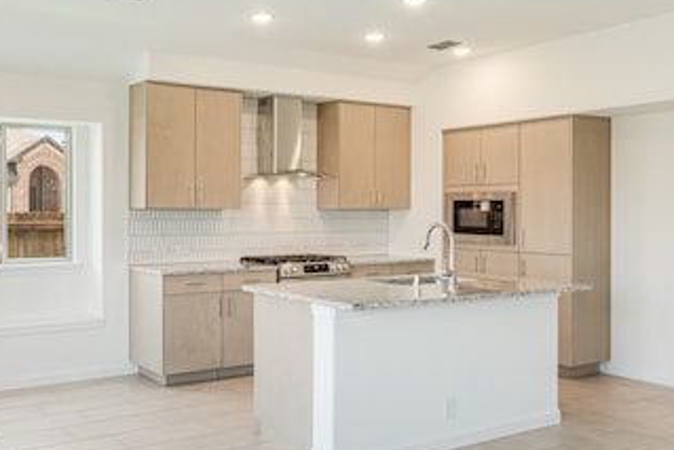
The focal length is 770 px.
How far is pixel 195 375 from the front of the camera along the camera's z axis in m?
5.89

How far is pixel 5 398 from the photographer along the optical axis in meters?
5.20

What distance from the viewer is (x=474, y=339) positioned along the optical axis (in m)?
4.56

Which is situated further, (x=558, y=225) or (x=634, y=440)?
(x=558, y=225)

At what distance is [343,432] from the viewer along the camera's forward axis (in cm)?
396

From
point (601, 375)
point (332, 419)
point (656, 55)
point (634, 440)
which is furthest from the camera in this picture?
point (601, 375)

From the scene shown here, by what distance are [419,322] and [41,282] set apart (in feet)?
10.6

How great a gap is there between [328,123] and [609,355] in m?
3.05

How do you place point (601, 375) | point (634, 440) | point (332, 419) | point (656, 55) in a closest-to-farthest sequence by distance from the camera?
point (332, 419), point (634, 440), point (656, 55), point (601, 375)

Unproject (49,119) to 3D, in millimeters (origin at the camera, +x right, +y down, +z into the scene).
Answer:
(-2220, -817, 5656)

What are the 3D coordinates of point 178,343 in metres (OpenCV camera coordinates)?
(-1.21, 0.90, 5.76)

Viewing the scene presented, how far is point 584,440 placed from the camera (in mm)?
4713

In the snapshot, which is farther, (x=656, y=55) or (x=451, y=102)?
(x=451, y=102)

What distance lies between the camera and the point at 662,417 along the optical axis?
5.32 meters

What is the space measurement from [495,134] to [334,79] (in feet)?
4.75

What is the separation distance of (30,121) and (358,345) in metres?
3.26

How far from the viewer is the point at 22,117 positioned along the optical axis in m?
5.51

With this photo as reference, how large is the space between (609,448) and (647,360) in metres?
2.05

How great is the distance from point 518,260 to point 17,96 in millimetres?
4196

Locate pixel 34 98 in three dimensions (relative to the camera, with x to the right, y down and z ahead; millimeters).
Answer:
(-2302, -968, 5560)

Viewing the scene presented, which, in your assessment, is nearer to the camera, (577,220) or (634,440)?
(634,440)

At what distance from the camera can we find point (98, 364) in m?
5.93

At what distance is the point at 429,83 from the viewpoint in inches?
287
